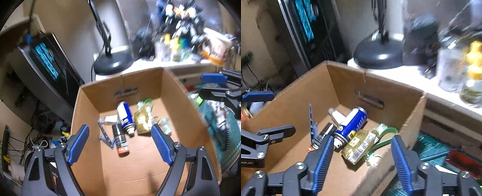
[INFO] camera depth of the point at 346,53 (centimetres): 47
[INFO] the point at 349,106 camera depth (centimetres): 42
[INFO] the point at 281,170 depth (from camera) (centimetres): 30
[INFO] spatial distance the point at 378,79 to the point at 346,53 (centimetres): 24
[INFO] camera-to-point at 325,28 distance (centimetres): 38
